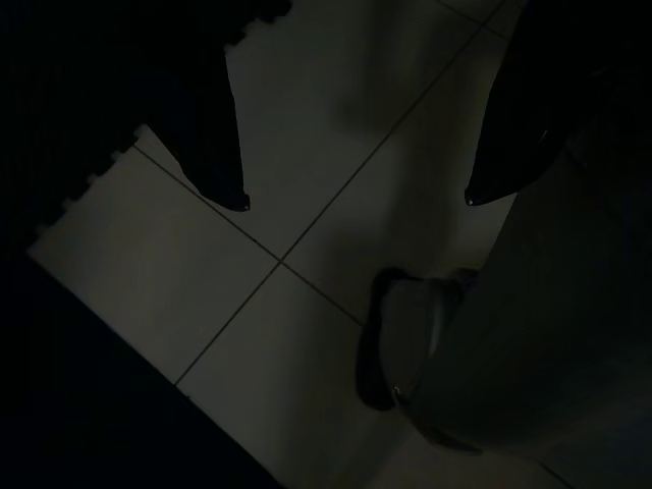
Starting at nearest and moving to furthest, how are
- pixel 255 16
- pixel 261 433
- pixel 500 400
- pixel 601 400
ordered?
pixel 601 400, pixel 500 400, pixel 261 433, pixel 255 16

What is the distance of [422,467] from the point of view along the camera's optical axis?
0.532 m

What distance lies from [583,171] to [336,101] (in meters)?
0.644

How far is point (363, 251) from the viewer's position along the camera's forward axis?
0.620 meters

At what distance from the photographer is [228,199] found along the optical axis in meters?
0.109

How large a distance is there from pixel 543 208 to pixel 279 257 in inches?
20.33

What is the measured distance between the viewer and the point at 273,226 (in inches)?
25.02

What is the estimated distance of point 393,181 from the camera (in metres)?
0.650

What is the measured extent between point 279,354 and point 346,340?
98 millimetres

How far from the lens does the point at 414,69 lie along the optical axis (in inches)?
27.86

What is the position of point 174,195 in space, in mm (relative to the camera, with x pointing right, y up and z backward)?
(-245, 92, -655)

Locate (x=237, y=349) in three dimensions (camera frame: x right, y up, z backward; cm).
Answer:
(-12.7, -14.1, -58.4)

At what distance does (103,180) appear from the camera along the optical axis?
0.662 meters

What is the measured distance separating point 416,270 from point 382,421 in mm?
219

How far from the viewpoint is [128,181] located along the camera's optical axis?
2.170 feet

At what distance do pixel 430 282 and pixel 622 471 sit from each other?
0.124 meters

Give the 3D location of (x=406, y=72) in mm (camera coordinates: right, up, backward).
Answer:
(141, 314, -706)

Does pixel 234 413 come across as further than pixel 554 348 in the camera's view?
Yes

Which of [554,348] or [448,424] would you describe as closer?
[554,348]

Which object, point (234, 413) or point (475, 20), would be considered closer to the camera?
point (234, 413)

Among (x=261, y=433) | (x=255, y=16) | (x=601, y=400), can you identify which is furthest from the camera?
(x=255, y=16)

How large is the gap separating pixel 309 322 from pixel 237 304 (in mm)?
110

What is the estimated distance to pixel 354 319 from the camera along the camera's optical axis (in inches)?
23.32
